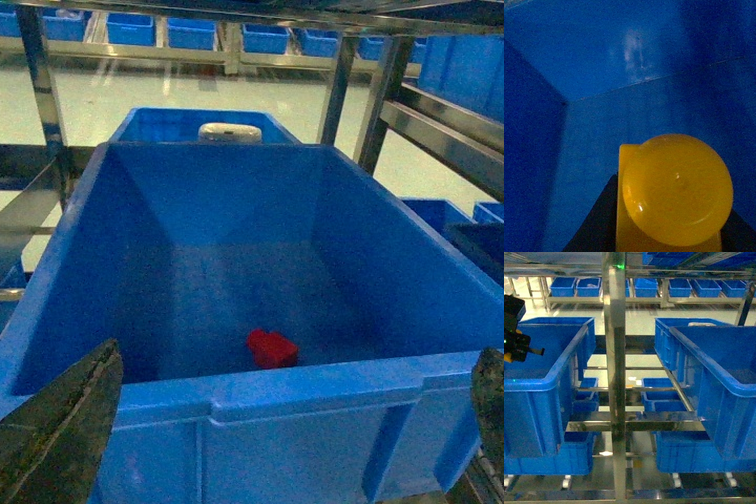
[request] Tell me the distance from the camera to the yellow block at [673, 195]. Measure in cm. Answer in JSON.
[reply] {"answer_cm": 6.1}
[request] Tell me how far into the scene the surface at [665, 234] sits, measured from the camera. Measure in cm. Answer in JSON.
[reply] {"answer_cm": 6.0}
[request] How much is the distance from the surface at [662, 119] to the yellow block at [673, 195] (cm)? Answer in JSON.
[reply] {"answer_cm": 24.7}
